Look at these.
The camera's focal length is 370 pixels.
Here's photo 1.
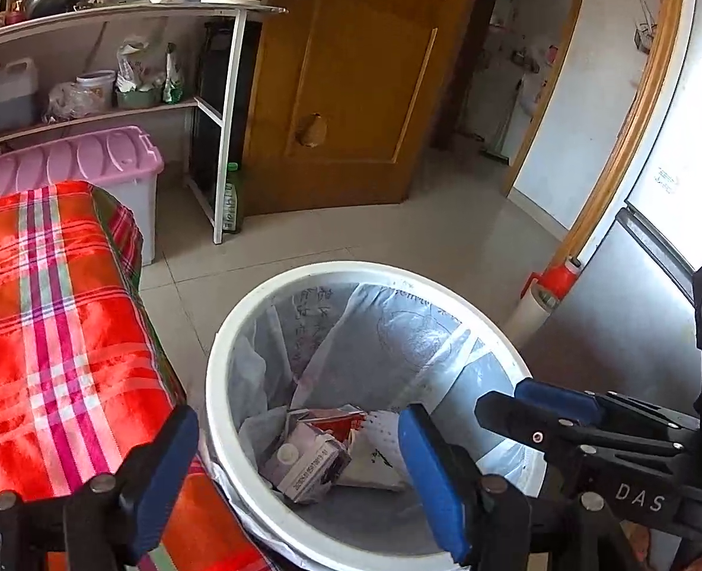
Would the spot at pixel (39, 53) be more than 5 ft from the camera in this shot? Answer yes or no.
no
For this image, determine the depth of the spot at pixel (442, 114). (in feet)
Depth: 8.3 ft.
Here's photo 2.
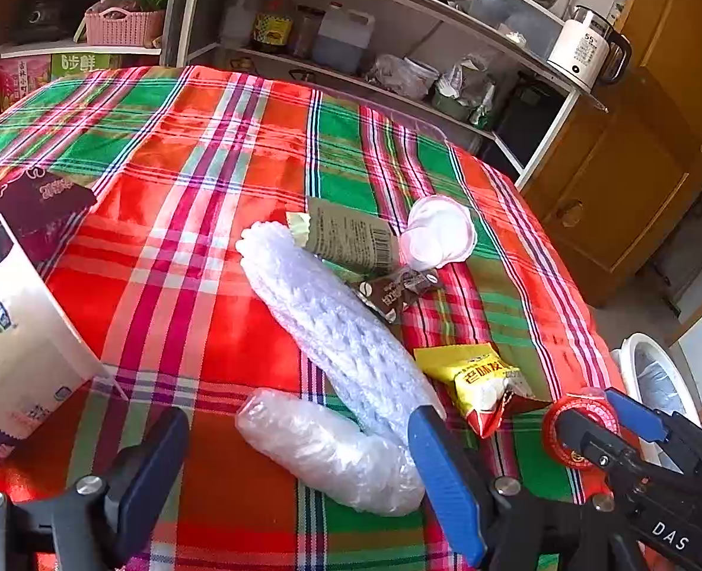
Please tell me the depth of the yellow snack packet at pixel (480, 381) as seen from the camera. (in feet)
Close to 0.5 ft.
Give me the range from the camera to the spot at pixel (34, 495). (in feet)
0.2 ft or so.
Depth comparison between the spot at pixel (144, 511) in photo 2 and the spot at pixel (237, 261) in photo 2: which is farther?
The spot at pixel (237, 261) in photo 2, by depth.
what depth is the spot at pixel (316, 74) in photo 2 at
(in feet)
The spot at pixel (316, 74) in photo 2 sits about 3.4 ft away.
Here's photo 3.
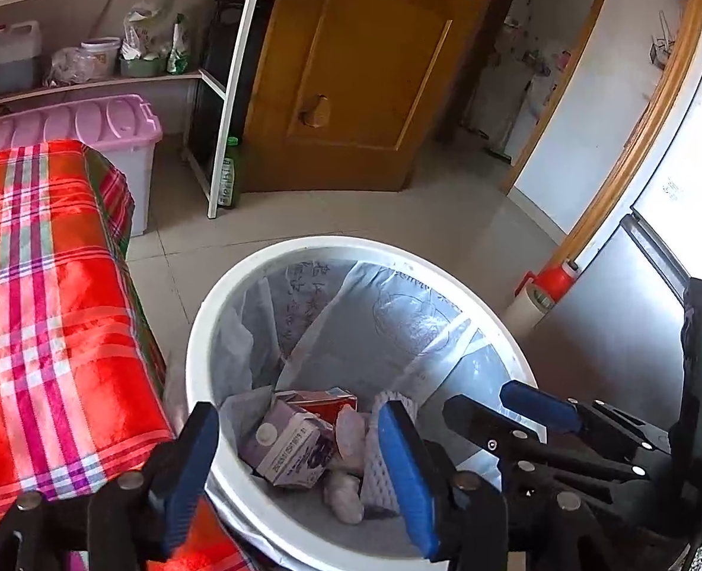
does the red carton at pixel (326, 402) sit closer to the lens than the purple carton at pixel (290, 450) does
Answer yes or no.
no
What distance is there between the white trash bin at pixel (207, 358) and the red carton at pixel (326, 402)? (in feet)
approx 0.5 ft
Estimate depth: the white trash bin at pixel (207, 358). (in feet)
Its depth is about 0.6 ft.
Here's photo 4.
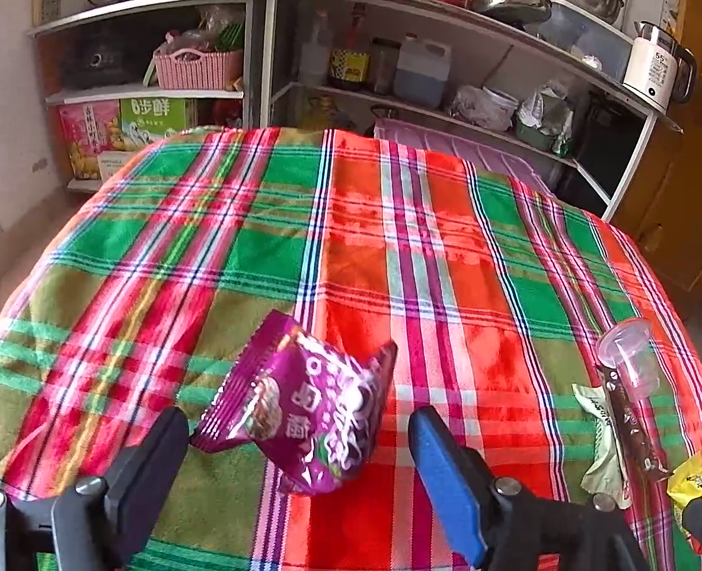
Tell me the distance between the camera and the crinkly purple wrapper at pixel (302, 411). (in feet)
Roughly 0.4 ft from the viewpoint.
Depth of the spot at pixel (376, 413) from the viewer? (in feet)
Roughly 0.4 ft from the viewpoint.
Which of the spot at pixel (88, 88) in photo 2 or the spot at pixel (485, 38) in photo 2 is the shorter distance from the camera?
The spot at pixel (88, 88) in photo 2.
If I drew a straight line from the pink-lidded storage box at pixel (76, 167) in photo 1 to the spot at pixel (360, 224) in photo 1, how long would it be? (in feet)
I get 3.3 ft.
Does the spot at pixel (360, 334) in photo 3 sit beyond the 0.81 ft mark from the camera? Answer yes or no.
yes
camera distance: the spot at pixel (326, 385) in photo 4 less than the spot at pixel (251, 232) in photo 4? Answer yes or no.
yes
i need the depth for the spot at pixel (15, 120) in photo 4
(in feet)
The spot at pixel (15, 120) in photo 4 sits about 2.1 ft away.
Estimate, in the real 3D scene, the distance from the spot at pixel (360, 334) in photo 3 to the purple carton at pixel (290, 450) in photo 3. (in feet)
It's about 0.4 ft.
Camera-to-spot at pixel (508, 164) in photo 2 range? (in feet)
It's 3.6 ft away.
